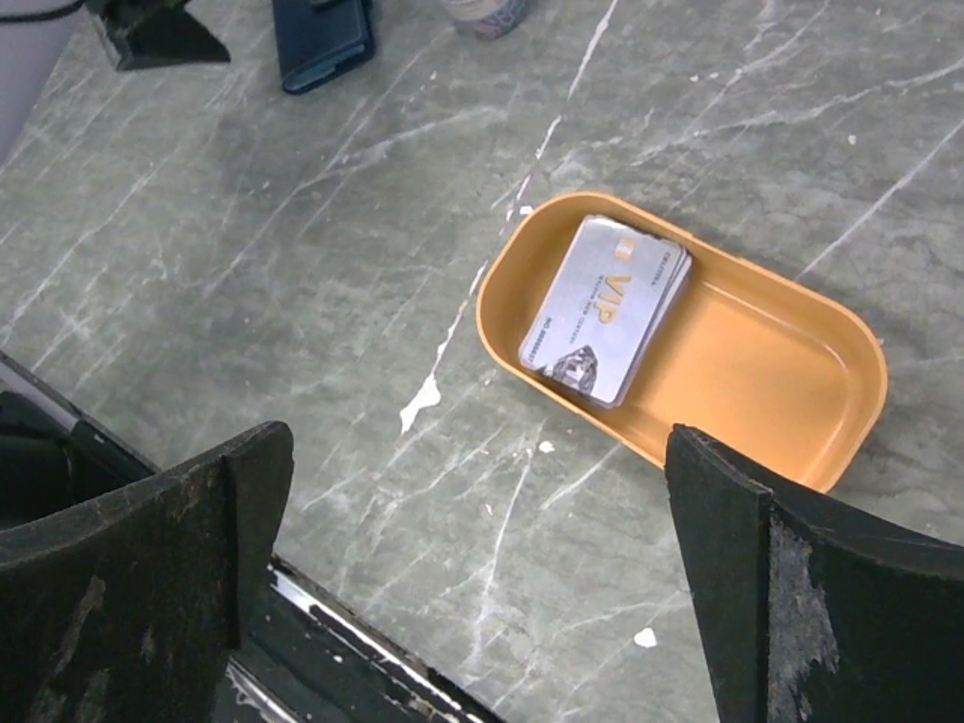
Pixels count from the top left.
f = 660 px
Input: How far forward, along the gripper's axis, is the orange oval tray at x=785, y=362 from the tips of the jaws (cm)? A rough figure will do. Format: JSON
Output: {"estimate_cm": 12}
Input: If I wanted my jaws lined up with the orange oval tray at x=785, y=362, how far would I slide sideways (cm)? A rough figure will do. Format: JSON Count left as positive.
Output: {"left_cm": -14}
